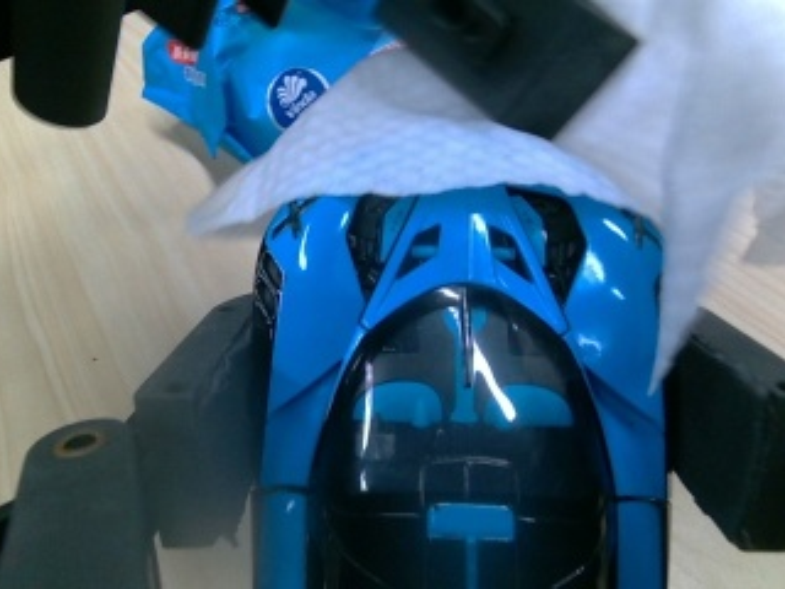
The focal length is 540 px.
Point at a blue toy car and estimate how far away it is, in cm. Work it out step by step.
Position in the image: (464, 472)
Opposite edges: (268, 387), (658, 387)
Size in pixels = 658 - 268 = 390 px
Physical size: about 5.3 cm
Distance from the camera = focal length * physical size / size in pixels = 540 * 5.3 / 390 = 7.3 cm
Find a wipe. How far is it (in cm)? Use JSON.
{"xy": [693, 109], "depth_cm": 9.0}
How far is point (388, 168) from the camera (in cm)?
7.9
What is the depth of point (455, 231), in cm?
7.4
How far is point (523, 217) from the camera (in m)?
0.07
